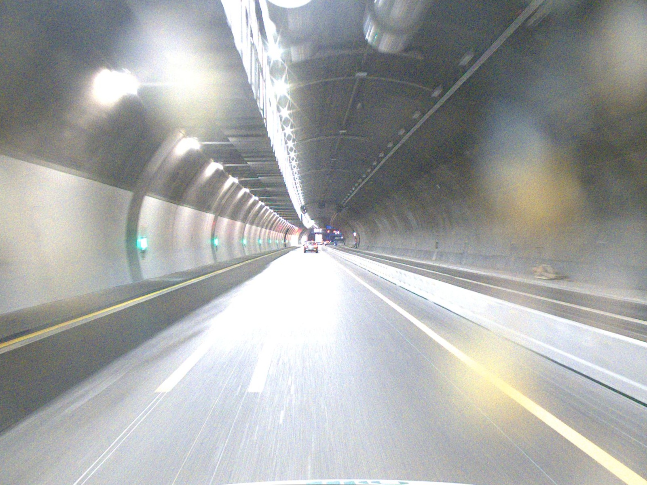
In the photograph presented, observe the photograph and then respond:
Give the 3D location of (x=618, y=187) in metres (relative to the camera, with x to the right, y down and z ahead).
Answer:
(9.90, -1.77, 21.95)

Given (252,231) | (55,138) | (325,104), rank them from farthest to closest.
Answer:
1. (252,231)
2. (325,104)
3. (55,138)

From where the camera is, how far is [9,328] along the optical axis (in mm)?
10500

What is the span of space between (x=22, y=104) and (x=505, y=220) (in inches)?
1078

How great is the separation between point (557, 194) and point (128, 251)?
17.2m

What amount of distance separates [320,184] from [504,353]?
71.1 meters

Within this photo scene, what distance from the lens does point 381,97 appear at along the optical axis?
3116 centimetres

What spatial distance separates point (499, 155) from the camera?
100 feet

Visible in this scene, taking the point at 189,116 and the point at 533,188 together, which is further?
the point at 533,188

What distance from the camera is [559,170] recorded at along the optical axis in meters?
25.9

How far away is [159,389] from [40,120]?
895 cm

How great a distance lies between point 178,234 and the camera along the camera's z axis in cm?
3126

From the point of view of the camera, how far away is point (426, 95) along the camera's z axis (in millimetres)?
28753

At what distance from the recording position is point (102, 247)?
19559 millimetres

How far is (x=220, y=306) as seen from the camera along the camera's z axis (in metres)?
15.1

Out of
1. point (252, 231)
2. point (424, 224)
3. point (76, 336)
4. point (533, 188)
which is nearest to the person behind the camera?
point (76, 336)

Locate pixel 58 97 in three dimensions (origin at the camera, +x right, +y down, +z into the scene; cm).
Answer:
(-551, -287, 1353)

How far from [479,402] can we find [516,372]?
1.55m

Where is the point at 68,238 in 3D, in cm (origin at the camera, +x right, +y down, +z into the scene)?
(-656, -10, 1682)

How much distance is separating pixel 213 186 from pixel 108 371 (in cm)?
2893

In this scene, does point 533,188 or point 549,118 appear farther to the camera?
point 533,188

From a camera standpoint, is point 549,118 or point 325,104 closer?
point 549,118

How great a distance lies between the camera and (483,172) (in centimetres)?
3449
